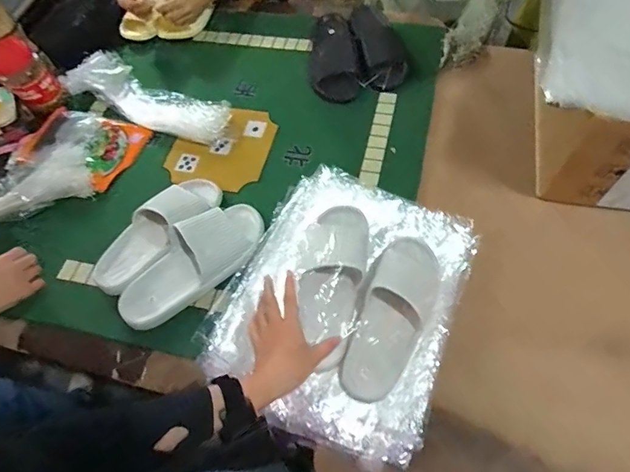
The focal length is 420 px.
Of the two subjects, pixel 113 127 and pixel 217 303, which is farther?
pixel 113 127

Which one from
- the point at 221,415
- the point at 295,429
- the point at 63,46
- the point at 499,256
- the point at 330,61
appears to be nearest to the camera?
the point at 221,415

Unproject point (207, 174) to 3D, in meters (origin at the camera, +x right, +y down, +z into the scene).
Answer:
(-0.220, -0.129, 0.900)

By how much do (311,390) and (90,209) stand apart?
1.889 ft

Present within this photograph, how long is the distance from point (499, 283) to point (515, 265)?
42 millimetres

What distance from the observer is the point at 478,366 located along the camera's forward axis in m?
0.66

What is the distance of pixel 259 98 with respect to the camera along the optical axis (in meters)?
0.95

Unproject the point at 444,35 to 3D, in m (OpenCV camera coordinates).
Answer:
(0.299, -0.462, 0.947)

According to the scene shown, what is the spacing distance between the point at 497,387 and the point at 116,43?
112.1 cm

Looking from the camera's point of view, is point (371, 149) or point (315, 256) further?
point (371, 149)

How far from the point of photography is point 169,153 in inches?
35.80

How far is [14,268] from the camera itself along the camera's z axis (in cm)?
67.4

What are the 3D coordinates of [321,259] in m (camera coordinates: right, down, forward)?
(0.011, 0.036, 0.647)

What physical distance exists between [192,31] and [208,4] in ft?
0.25

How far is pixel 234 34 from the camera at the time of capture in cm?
104.9

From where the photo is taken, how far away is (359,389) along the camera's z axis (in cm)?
62.7

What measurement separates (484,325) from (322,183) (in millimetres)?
367

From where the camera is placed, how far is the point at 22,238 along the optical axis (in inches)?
34.40

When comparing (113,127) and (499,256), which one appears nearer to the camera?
(499,256)

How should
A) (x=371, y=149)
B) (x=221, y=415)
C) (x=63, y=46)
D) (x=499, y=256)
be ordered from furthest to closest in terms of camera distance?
(x=63, y=46) > (x=371, y=149) > (x=499, y=256) > (x=221, y=415)

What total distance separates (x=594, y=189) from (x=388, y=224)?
360mm

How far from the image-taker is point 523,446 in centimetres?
60.8

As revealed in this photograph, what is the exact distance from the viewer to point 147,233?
799mm
